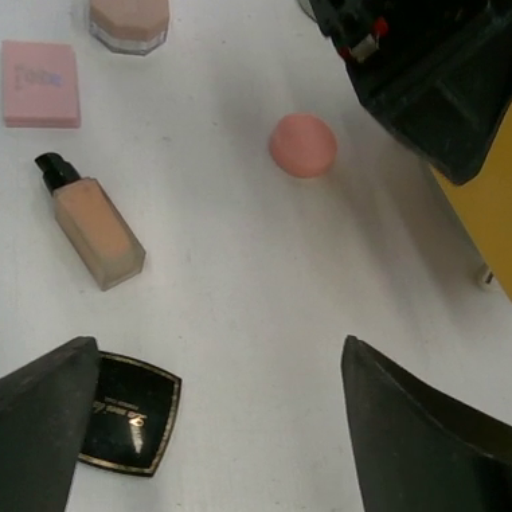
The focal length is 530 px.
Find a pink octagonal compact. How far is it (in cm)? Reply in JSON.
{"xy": [129, 8], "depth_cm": 41.9}
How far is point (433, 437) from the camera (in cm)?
8.3
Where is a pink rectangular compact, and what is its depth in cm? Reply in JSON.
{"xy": [40, 83], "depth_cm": 39.4}
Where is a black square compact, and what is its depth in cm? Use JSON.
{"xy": [132, 413], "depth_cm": 31.1}
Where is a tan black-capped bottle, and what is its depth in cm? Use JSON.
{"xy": [90, 225], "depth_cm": 33.7}
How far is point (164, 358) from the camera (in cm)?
34.8
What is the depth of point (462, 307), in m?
0.428
